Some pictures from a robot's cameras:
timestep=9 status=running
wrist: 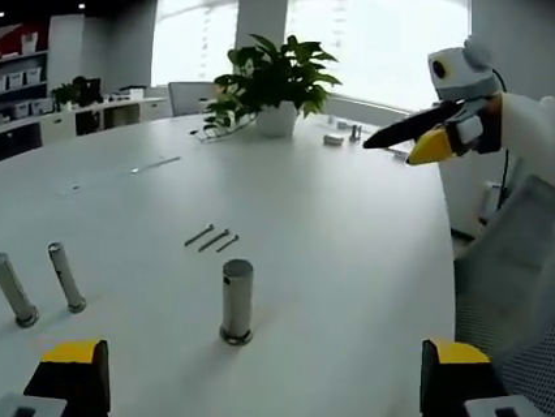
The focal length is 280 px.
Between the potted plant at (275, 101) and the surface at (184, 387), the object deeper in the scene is the potted plant at (275, 101).
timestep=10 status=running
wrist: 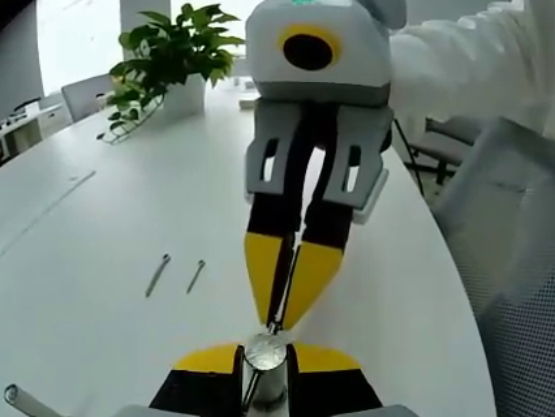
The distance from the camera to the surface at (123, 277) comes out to 23 centimeters.
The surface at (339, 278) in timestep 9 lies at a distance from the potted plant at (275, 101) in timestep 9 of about 68 centimeters.
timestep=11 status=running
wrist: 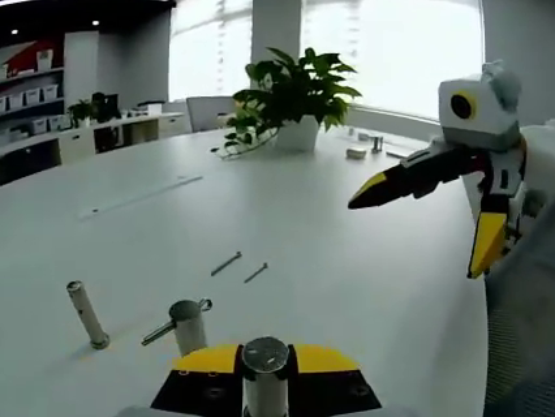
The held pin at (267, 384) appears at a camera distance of 10 centimeters.
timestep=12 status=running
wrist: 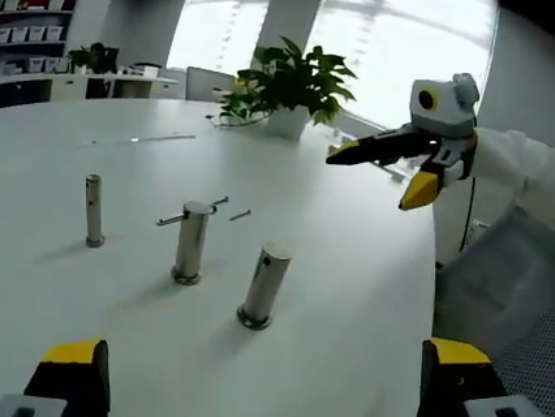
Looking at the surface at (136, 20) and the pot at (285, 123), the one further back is the surface at (136, 20).
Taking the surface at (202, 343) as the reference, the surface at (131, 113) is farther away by 57 centimeters.
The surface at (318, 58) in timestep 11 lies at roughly 79 centimeters from the camera.
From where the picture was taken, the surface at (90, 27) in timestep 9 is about 352 centimeters away.
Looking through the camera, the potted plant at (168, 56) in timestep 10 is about 66 centimeters away.
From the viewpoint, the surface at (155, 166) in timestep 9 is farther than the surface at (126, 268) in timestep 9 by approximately 30 centimeters.
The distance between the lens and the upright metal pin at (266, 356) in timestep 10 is 11 centimeters.
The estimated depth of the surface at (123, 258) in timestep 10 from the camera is 25 centimeters.
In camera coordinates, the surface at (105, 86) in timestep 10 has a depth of 136 centimeters.
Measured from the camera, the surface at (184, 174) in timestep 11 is 63 centimeters away.
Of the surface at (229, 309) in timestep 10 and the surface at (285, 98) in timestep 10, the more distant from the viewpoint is the surface at (229, 309) in timestep 10.
